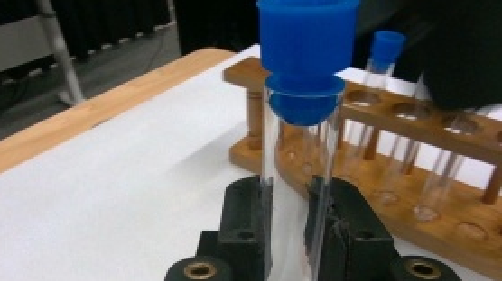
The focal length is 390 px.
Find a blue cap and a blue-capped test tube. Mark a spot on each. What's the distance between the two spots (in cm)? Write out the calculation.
Blue cap: pixel (387, 44), depth ~ 22.2 cm
Blue-capped test tube: pixel (307, 20), depth ~ 5.1 cm
Difference across the image ~ 9.5 cm
Depth difference = 22.2 - 5.1 = 17.1 cm
Distance = sqrt(difference across the image**2 + depth difference**2) = sqrt(9.5**2 + 17.1**2) = 19.6 cm
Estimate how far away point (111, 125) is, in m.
0.404
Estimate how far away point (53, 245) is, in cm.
27.9
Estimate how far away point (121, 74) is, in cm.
199.3
